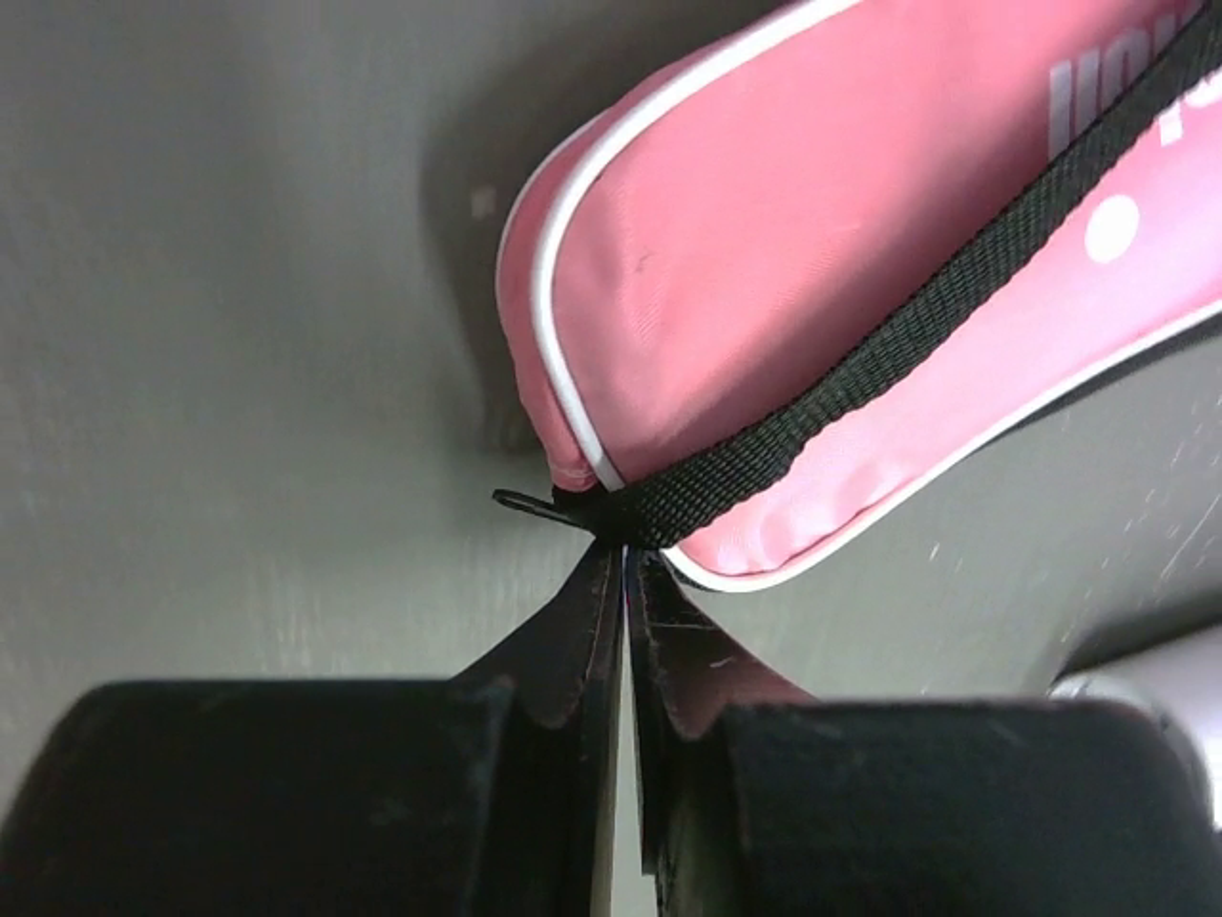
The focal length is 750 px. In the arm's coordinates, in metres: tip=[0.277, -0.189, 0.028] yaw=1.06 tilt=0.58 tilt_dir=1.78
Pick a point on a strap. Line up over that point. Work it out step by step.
Strap: pixel (898, 335)
Where the gripper would land: (594, 518)
Error right in the picture ≈ 0.062 m
Error up in the picture ≈ 0.036 m
Picture right, in the arm's axes = (cos(yaw), sin(yaw)) = (cos(1.06), sin(1.06)) = (0.489, 0.872)
Picture up, in the arm's axes = (-sin(yaw), cos(yaw)) = (-0.872, 0.489)
Move = error right × picture right + error up × picture up = 0.062 × (0.489, 0.872) + 0.036 × (-0.872, 0.489) = (-0.001, 0.072) m
Goal = tip + move = (0.277, -0.189) + (-0.001, 0.072) = (0.276, -0.117) m
Distance to move = √((-0.001)² + 0.072²) = 0.072 m
Lined up before the move (within 0.02 m)? 0.072 ≥ 0.02, so no
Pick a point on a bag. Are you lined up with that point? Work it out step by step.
Bag: pixel (841, 251)
Where the gripper would land: (594, 518)
Error right in the picture ≈ 0.048 m
Error up in the picture ≈ 0.054 m
Picture right, in the arm's axes = (cos(yaw), sin(yaw)) = (cos(1.06), sin(1.06)) = (0.489, 0.872)
Picture up, in the arm's axes = (-sin(yaw), cos(yaw)) = (-0.872, 0.489)
Move = error right × picture right + error up × picture up = 0.048 × (0.489, 0.872) + 0.054 × (-0.872, 0.489) = (-0.024, 0.068) m
Goal = tip + move = (0.277, -0.189) + (-0.024, 0.068) = (0.253, -0.121) m
Distance to move = √((-0.024)² + 0.068²) = 0.072 m
Lined up (within 0.02 m)? 0.072 ≥ 0.02, so no
